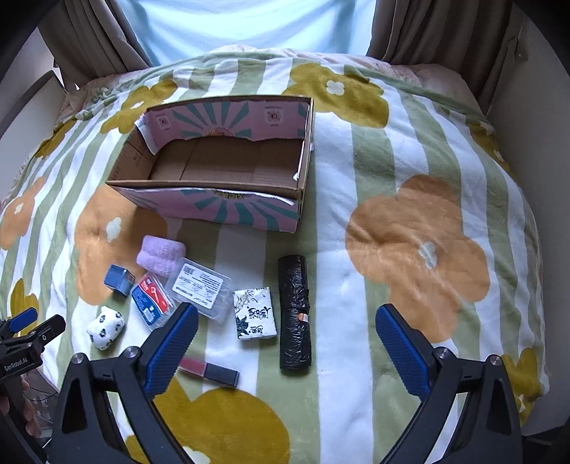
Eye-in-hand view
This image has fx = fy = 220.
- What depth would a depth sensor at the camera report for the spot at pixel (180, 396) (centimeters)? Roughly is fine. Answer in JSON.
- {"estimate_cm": 21}
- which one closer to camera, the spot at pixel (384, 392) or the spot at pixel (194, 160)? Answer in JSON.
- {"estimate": "spot at pixel (384, 392)"}
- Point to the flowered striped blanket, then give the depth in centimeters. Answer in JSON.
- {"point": [409, 186], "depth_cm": 32}
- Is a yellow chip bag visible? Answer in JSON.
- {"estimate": false}
